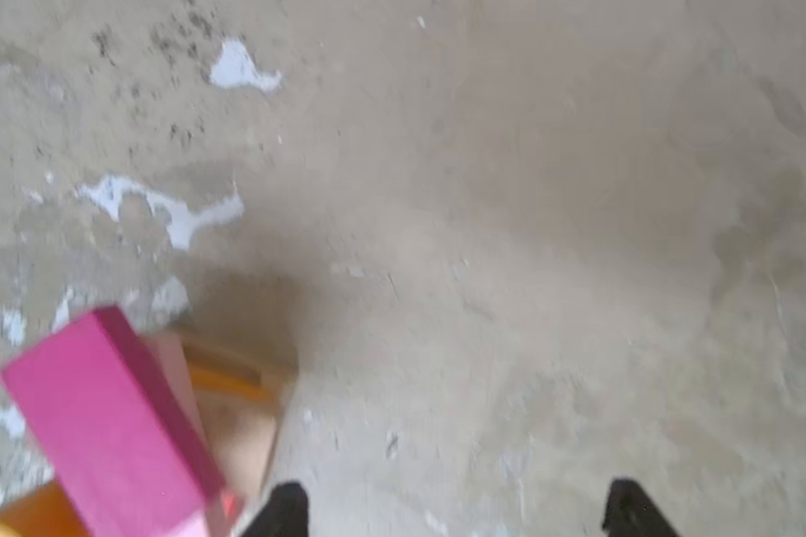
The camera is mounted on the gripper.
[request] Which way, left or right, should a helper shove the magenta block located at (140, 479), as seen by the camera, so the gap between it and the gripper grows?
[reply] Left
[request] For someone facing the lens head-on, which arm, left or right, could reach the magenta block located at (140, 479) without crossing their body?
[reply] Right
